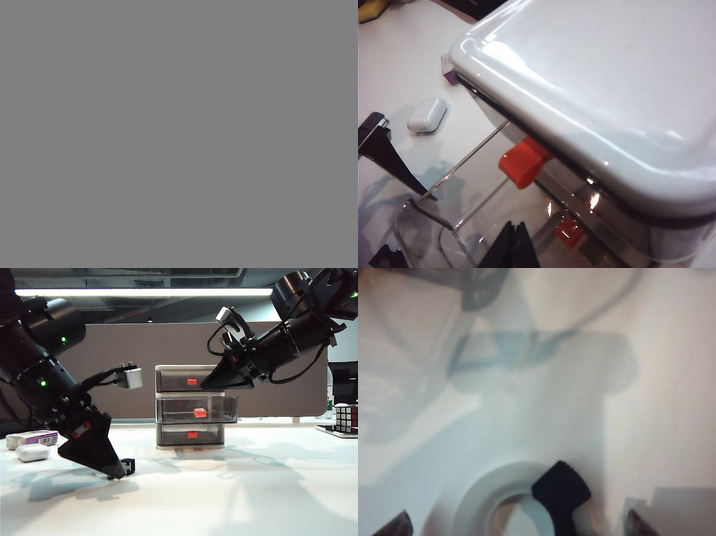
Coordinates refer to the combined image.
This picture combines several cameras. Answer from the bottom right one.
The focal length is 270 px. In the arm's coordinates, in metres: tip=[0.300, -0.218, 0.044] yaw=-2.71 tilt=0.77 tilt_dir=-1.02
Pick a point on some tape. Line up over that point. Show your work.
Tape: at (512, 515)
Where the gripper would land: (524, 517)
Error right in the image ≈ -0.005 m
Error up in the image ≈ 0.001 m
Image right, in the arm's axes = (cos(yaw), sin(yaw)) = (cos(-2.71), sin(-2.71)) = (-0.908, -0.418)
Image up, in the arm's axes = (-sin(yaw), cos(yaw)) = (0.418, -0.908)
Move = error right * image right + error up * image up = -0.005 * (-0.908, -0.418) + 0.001 * (0.418, -0.908) = (0.005, 0.001) m
Target = tip + move = (0.300, -0.218) + (0.005, 0.001) = (0.305, -0.217) m
Length of the move = sqrt(0.005^2 + 0.001^2) = 0.005 m
Already lined up (within 0.02 m)? 0.005 < 0.02, so yes
